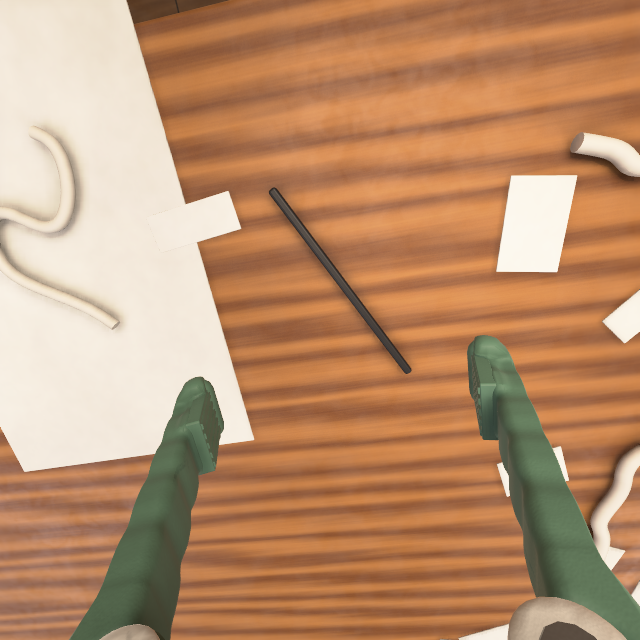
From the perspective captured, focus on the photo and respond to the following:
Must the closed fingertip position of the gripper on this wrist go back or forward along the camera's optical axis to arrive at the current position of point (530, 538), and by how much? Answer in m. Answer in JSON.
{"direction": "back", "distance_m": 0.097}

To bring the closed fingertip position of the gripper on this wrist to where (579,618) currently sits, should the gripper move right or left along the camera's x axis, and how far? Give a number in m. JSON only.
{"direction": "right", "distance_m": 0.032}

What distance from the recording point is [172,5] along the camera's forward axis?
100.9cm

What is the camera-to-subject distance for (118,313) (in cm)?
50.1

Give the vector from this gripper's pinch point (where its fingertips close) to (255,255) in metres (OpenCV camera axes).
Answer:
(-0.098, -0.122, 0.296)

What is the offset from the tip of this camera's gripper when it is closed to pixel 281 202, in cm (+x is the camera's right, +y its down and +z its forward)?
(-5.9, -18.3, 26.2)

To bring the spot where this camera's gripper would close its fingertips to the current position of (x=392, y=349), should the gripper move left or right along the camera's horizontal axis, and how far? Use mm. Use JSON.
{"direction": "right", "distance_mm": 94}

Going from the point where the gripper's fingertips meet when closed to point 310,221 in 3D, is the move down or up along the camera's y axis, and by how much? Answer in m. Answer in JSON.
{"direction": "up", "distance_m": 0.164}

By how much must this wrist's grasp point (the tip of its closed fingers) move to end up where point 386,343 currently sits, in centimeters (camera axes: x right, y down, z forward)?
(8.5, 0.1, 31.3)

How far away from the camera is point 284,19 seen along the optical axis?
0.388 metres

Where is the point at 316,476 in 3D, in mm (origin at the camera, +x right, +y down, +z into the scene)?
(-6, 265, 576)

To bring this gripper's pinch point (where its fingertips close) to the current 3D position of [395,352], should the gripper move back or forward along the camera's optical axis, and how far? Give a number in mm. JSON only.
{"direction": "forward", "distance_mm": 316}

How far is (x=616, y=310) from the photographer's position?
0.466 m

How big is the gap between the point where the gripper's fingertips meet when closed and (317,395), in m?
0.366

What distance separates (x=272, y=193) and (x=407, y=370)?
307 mm

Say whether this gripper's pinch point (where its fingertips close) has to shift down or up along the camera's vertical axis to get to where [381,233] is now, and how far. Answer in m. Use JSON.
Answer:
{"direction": "up", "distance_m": 0.148}

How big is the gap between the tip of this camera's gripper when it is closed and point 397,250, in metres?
0.326

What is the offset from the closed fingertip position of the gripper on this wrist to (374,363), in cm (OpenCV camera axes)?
(7.2, 3.2, 33.6)
